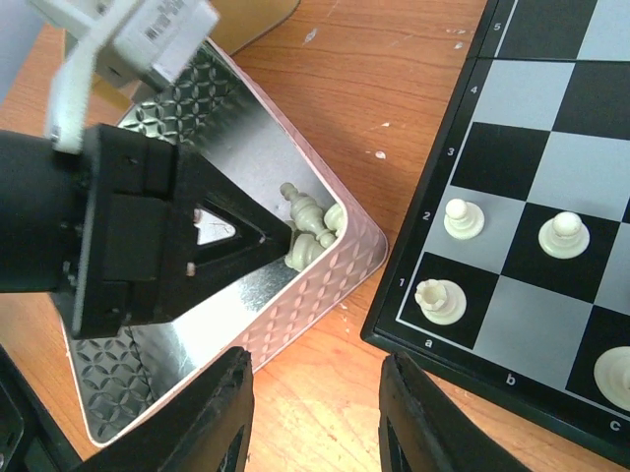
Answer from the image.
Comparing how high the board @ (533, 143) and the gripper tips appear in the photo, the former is higher.
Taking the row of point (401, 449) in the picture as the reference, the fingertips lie above it.
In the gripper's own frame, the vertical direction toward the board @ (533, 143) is up.
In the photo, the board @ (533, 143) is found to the right of the gripper.
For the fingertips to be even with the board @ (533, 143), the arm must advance 8.9 centimeters.
